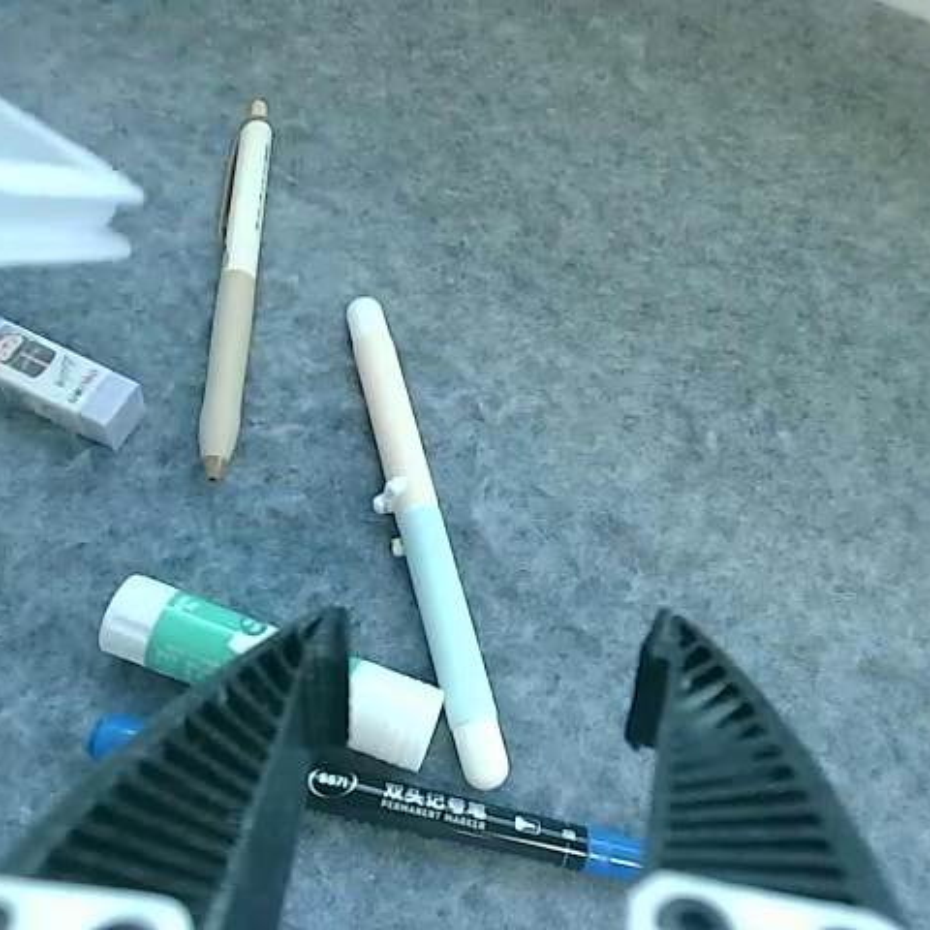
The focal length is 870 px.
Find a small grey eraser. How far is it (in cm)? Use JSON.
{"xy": [10, 359], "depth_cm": 23.2}
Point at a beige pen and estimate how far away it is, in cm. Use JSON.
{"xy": [250, 154], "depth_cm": 28.9}
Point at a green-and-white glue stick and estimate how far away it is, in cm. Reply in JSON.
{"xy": [161, 628], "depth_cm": 20.1}
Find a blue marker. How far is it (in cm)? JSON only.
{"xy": [345, 789], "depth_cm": 19.6}
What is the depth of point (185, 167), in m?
0.292
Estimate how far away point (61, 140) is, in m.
0.288
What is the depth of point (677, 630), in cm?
12.1
